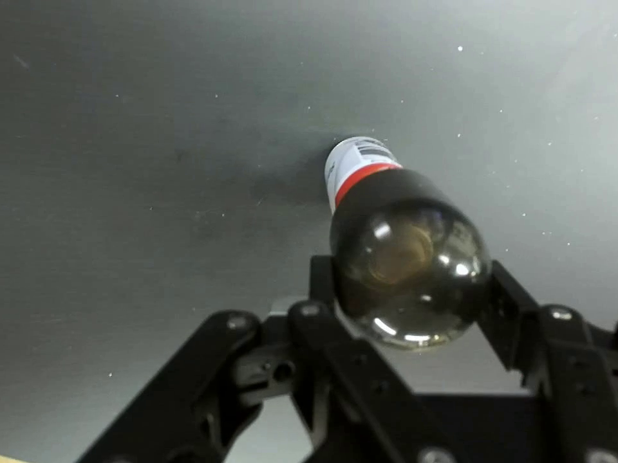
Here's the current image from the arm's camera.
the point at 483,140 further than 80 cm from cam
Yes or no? No
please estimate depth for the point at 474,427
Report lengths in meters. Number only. 0.086
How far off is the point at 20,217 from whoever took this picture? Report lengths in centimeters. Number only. 36.6
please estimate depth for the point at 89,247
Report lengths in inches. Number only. 14.8
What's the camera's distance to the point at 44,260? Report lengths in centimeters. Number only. 38.0
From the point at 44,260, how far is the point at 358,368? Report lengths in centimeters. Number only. 36.2
